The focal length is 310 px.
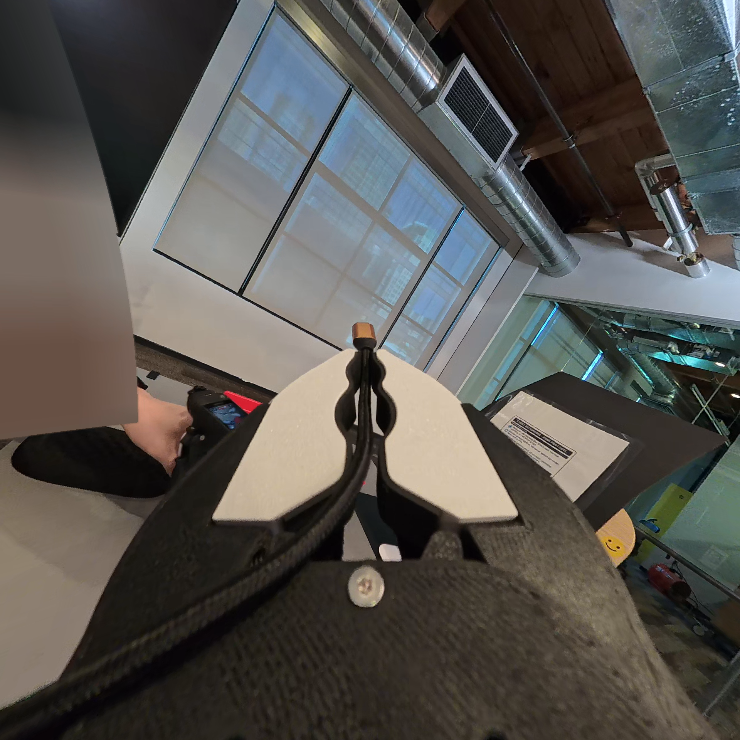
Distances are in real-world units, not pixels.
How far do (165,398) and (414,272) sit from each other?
10.258 feet

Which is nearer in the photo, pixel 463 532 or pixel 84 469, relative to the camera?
pixel 463 532

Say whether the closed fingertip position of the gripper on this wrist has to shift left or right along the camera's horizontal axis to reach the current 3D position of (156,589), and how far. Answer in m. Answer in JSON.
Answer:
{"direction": "left", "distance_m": 0.035}

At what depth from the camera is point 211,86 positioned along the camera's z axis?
2257mm

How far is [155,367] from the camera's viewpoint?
239.8 centimetres

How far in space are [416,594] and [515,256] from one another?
432.4 cm

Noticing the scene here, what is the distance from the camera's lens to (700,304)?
7.458 ft

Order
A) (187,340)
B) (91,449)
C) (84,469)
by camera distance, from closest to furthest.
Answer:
(84,469)
(91,449)
(187,340)

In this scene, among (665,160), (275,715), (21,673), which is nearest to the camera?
(275,715)

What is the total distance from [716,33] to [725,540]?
5.832 m

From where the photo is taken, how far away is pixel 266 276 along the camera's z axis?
2870mm

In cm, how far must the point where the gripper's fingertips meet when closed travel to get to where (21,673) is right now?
37.7

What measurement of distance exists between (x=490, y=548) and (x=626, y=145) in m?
3.687

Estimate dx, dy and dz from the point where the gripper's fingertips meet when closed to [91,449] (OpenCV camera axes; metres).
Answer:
(-0.394, 0.120, 0.296)

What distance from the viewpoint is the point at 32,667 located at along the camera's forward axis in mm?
248

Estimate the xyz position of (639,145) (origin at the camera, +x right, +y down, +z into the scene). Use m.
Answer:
(2.133, -1.773, 2.457)

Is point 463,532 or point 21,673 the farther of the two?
point 21,673

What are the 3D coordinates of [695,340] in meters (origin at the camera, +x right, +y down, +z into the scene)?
(3.168, -0.290, 3.018)

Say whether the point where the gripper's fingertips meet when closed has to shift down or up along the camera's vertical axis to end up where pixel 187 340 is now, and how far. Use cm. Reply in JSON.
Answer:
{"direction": "up", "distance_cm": 25.4}

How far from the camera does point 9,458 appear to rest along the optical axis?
388 mm

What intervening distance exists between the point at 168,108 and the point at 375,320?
2477mm

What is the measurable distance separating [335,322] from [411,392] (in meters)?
3.238

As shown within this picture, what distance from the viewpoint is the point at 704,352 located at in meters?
3.322

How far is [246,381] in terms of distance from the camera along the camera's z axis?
3.051m

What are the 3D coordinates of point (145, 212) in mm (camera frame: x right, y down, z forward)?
(-1701, -1196, 2352)

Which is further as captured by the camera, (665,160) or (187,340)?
(187,340)

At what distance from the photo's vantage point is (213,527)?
6.3 cm
